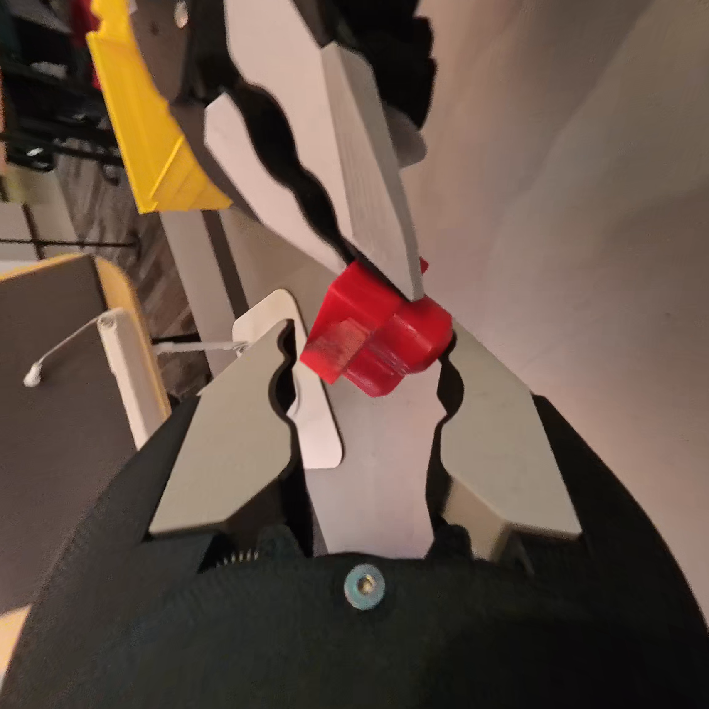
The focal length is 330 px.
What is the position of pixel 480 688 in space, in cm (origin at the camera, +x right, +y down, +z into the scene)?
(1.5, 4.0, 4.0)

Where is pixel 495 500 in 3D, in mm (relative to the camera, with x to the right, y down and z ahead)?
(28, 28, 64)

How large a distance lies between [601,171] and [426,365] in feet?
0.577

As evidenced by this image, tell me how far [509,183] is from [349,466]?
1.037ft

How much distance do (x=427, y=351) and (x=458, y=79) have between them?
0.230 metres

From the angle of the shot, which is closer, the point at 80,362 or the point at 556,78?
the point at 556,78

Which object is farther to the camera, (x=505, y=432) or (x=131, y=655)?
(x=505, y=432)

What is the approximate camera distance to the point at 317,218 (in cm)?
10.7

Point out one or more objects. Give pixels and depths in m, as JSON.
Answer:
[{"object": "yellow bin", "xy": [141, 128], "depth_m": 0.408}]

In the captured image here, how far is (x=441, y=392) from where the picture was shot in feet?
0.355

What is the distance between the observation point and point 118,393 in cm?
30.6

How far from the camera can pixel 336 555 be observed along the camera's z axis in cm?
43.3

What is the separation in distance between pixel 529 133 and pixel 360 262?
0.186 m

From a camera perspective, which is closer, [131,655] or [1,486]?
[131,655]

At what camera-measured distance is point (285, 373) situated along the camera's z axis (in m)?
0.104

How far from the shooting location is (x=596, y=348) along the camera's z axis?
0.662 feet

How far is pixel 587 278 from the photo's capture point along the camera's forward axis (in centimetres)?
19.8

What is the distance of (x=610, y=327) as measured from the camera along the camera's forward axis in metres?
0.195
